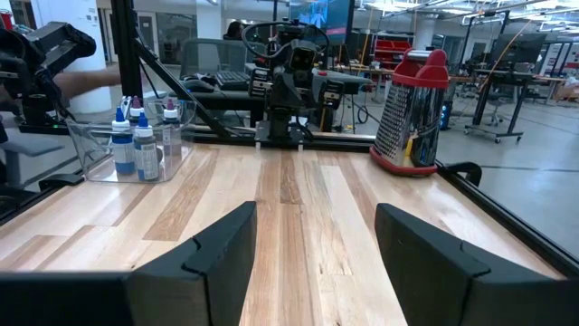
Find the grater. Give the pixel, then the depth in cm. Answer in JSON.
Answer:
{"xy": [412, 118], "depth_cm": 60.6}

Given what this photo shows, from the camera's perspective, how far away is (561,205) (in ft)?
7.58

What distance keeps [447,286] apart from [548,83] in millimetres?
5774

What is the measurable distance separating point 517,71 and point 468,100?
77.4 cm

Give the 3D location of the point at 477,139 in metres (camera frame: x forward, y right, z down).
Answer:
(3.710, 2.393, -0.325)

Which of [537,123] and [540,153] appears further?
[537,123]

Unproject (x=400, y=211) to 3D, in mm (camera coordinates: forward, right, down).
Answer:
(97, 37, 15)

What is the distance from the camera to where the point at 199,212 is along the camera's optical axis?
0.45m

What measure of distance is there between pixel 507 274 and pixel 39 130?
964mm

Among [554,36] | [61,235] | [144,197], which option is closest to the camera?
[61,235]

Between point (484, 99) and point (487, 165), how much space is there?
1.48m

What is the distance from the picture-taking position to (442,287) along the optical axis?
67mm

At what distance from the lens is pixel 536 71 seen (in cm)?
402.9

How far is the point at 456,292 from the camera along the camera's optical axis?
6.3 centimetres

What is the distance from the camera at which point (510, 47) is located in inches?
143.85

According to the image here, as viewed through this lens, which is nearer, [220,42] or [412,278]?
[412,278]

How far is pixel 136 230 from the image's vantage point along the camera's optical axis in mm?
394

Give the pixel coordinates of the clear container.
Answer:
(86, 148)

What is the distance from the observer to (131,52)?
0.67 meters
